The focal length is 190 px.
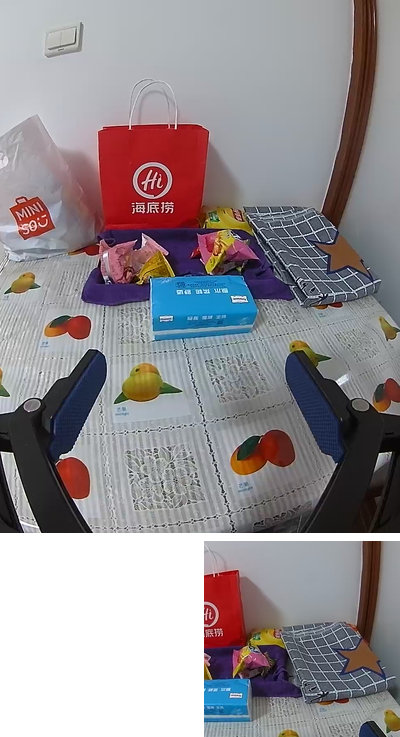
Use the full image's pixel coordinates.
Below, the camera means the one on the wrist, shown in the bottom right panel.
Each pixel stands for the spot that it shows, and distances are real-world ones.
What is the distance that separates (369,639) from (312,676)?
42.4cm

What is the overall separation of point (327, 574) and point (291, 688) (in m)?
0.45

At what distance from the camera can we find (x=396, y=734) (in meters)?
0.34

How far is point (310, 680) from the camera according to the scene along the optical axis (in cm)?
45.2

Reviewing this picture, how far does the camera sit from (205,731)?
0.33 m

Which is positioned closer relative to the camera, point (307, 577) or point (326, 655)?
point (326, 655)

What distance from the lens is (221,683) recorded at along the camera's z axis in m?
0.39

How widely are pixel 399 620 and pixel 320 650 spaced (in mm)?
288

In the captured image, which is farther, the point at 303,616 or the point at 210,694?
the point at 303,616

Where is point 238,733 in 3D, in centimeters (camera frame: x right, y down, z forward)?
(-12.4, 18.6, 33.7)

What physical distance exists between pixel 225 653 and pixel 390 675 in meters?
0.51

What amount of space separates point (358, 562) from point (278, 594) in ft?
1.10

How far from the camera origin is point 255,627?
72.0 centimetres

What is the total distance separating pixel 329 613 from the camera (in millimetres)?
764

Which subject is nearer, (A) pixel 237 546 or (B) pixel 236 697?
(B) pixel 236 697

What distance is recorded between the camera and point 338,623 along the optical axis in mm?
678

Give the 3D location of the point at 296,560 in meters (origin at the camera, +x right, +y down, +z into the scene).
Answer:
(-0.014, -0.281, 0.649)

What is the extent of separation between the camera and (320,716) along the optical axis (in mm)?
395

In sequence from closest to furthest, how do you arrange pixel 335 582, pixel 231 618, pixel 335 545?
pixel 231 618 → pixel 335 545 → pixel 335 582

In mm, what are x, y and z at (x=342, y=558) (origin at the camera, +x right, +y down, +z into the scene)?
(156, -307, 680)

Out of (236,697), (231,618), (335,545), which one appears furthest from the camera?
(335,545)

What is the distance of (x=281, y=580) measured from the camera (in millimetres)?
671

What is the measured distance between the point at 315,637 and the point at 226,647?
299 millimetres
